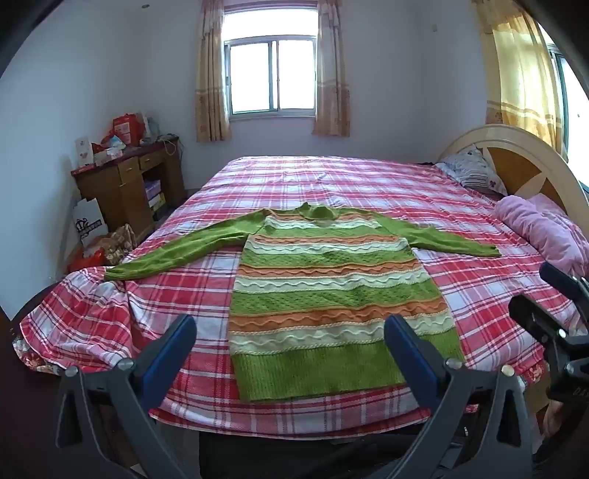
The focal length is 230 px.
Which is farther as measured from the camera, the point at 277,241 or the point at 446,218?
the point at 446,218

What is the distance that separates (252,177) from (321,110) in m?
1.37

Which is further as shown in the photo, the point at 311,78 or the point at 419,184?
the point at 311,78

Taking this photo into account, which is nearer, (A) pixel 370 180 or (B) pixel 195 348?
(B) pixel 195 348

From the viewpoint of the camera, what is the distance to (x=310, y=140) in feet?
6.76

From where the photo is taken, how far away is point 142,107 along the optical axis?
1761mm

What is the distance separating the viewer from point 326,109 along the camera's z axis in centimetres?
181.3

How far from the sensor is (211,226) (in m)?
0.55

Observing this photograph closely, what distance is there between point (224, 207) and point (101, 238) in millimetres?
1400

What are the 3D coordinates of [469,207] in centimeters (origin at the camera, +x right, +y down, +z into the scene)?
(80.3, -19.1, 74.2)

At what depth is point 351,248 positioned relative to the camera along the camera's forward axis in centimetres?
48.2

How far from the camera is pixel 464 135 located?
1.20 meters

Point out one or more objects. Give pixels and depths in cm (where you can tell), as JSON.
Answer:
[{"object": "wooden headboard", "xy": [523, 158]}, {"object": "green sweater", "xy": [331, 291], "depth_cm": 37.2}, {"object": "pink quilt", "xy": [545, 228]}, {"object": "patterned pillow", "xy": [471, 170], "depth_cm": 97.3}, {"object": "window", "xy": [271, 74]}, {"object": "bed", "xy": [368, 184], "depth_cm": 91.0}]

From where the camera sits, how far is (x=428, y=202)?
756 mm

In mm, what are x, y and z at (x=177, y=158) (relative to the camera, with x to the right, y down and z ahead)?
(-1160, -977, 2044)

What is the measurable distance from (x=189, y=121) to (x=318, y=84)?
1.37 meters

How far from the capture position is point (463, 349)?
0.834 ft

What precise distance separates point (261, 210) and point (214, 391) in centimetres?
48.1
